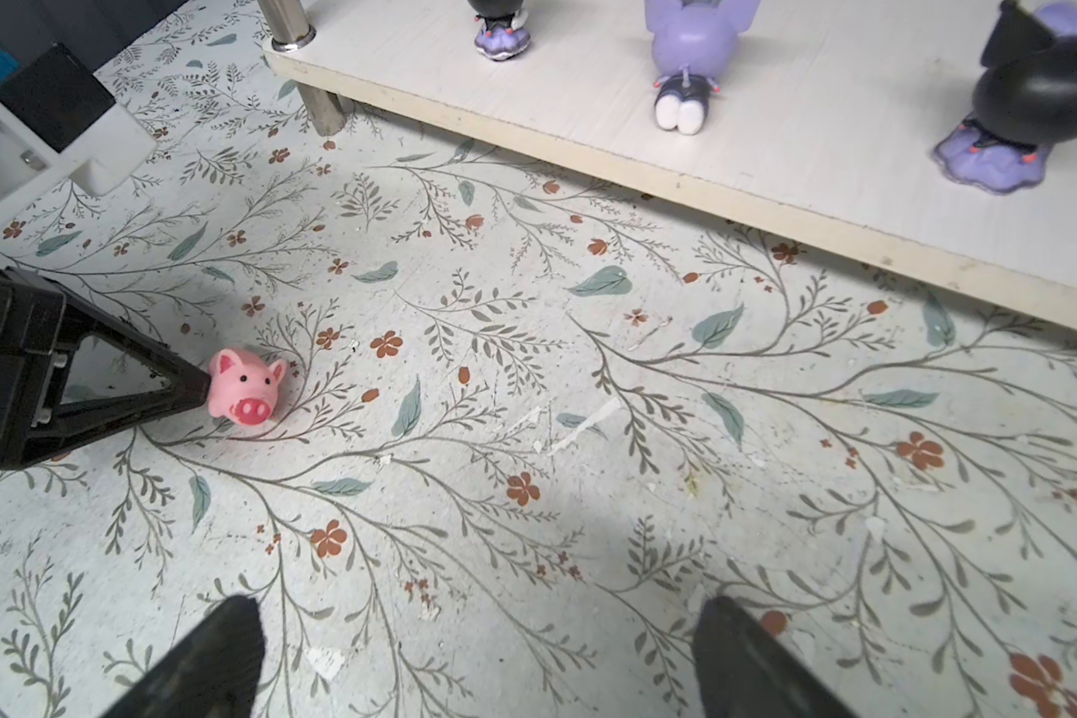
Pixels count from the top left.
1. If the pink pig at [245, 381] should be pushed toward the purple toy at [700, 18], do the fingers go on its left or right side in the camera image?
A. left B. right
A
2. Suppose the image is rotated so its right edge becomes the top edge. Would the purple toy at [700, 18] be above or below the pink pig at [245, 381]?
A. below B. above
B
